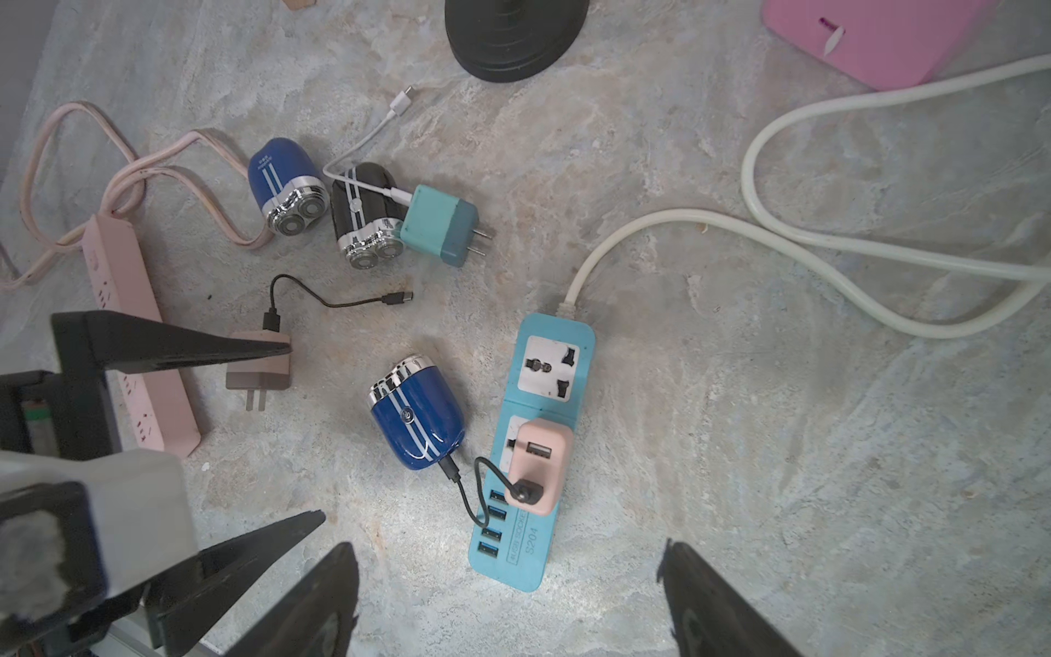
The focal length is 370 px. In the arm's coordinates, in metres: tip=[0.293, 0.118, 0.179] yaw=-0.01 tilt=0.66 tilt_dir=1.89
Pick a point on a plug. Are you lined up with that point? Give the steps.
Plug: at (545, 439)
Where the gripper would land if it went straight down: (555, 488)
Gap right in the picture: about -0.005 m
Gap up in the picture: about 0.023 m
Picture right, in the arm's axes = (cos(yaw), sin(yaw)) = (cos(-0.01), sin(-0.01)) = (1.000, -0.010)
Picture up, in the arm's axes = (-sin(yaw), cos(yaw)) = (0.010, 1.000)
Move = gap right * picture right + gap up * picture up = -0.005 * (1.000, -0.010) + 0.023 * (0.010, 1.000) = (-0.005, 0.023) m
New position = tip + move = (0.293, 0.118) + (-0.005, 0.023) = (0.288, 0.141) m
Length of the move = sqrt((-0.005)^2 + 0.023^2) = 0.024 m
Lined up (within 0.02 m)? 0.024 >= 0.02, so no
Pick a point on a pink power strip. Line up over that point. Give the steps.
Pink power strip: at (155, 393)
Where the gripper would land if it went straight down: (555, 488)
Gap right in the picture: about -0.340 m
Gap up in the picture: about 0.047 m
Picture right, in the arm's axes = (cos(yaw), sin(yaw)) = (cos(-0.01), sin(-0.01)) = (1.000, -0.010)
Picture up, in the arm's axes = (-sin(yaw), cos(yaw)) = (0.010, 1.000)
Move = gap right * picture right + gap up * picture up = -0.340 * (1.000, -0.010) + 0.047 * (0.010, 1.000) = (-0.340, 0.050) m
New position = tip + move = (0.293, 0.118) + (-0.340, 0.050) = (-0.047, 0.168) m
Length of the move = sqrt((-0.340)^2 + 0.050^2) = 0.344 m
Already lined up (within 0.02 m)? 0.344 >= 0.02, so no
